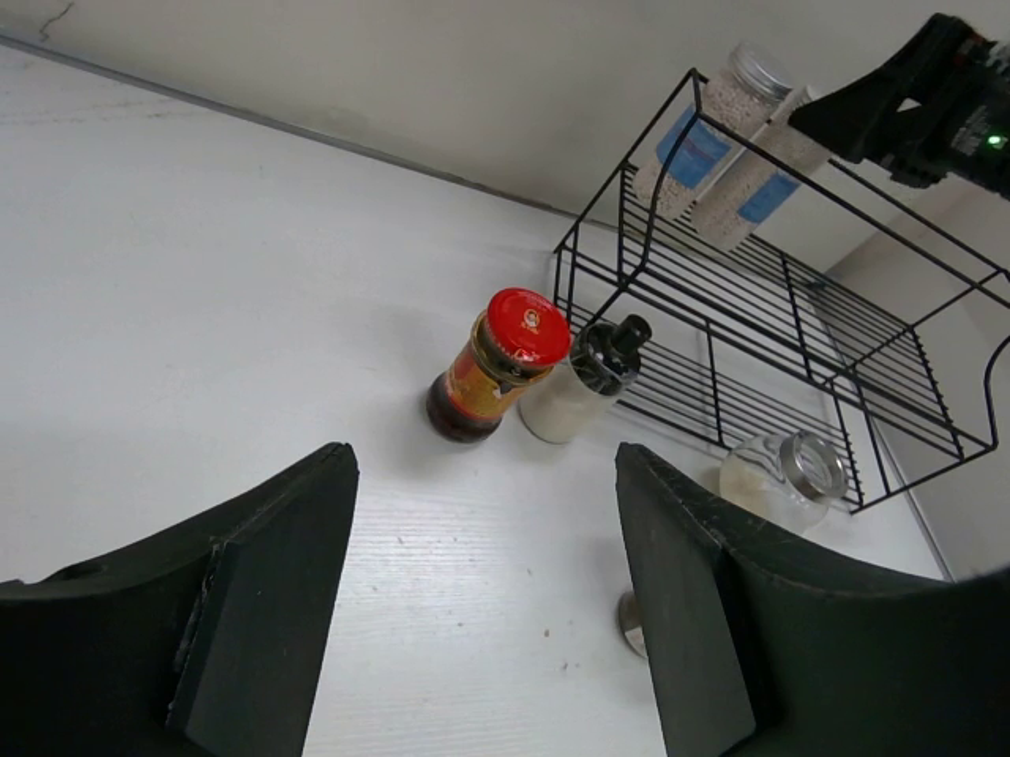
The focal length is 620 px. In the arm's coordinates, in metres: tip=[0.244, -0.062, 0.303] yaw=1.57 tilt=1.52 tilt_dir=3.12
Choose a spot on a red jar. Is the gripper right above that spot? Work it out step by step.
Red jar: pixel (521, 338)
Going straight down, the gripper lands at: (280, 679)
Gap right in the picture ≈ 0.095 m
Gap up in the picture ≈ 0.198 m
Picture right, in the arm's axes = (cos(yaw), sin(yaw)) = (cos(1.57), sin(1.57)) = (0.001, 1.000)
Picture up, in the arm's axes = (-sin(yaw), cos(yaw)) = (-1.000, 0.001)
Move = gap right * picture right + gap up * picture up = 0.095 * (0.001, 1.000) + 0.198 * (-1.000, 0.001) = (-0.198, 0.095) m
New position = tip + move = (0.244, -0.062) + (-0.198, 0.095) = (0.046, 0.033) m
Length of the move = sqrt((-0.198)^2 + 0.095^2) = 0.220 m
Lined up (within 0.02 m)? 0.220 >= 0.02, so no
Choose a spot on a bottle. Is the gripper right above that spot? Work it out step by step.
Bottle: pixel (602, 369)
Going straight down, the gripper lands at: (280, 679)
Gap right in the picture ≈ 0.181 m
Gap up in the picture ≈ 0.221 m
Picture right, in the arm's axes = (cos(yaw), sin(yaw)) = (cos(1.57), sin(1.57)) = (0.001, 1.000)
Picture up, in the arm's axes = (-sin(yaw), cos(yaw)) = (-1.000, 0.001)
Move = gap right * picture right + gap up * picture up = 0.181 * (0.001, 1.000) + 0.221 * (-1.000, 0.001) = (-0.221, 0.181) m
New position = tip + move = (0.244, -0.062) + (-0.221, 0.181) = (0.023, 0.119) m
Length of the move = sqrt((-0.221)^2 + 0.181^2) = 0.286 m
Lined up (within 0.02 m)? 0.286 >= 0.02, so no
